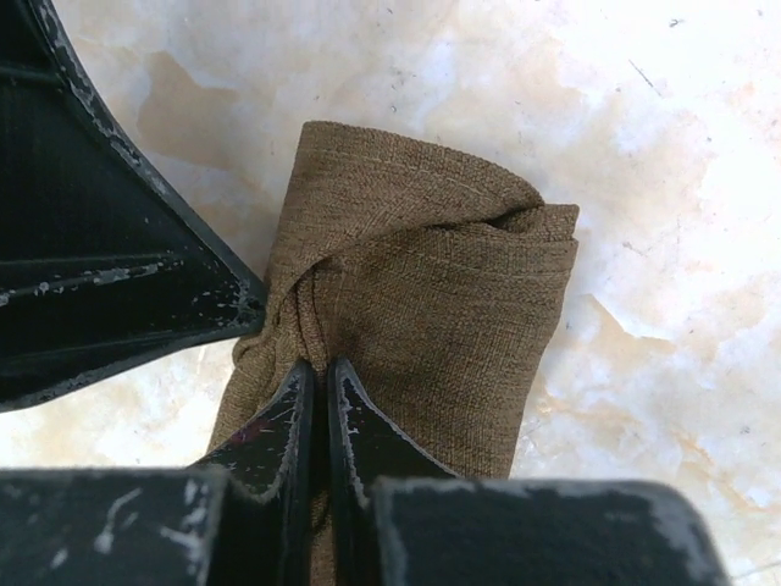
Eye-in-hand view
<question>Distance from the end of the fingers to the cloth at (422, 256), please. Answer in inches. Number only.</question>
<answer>1.6</answer>
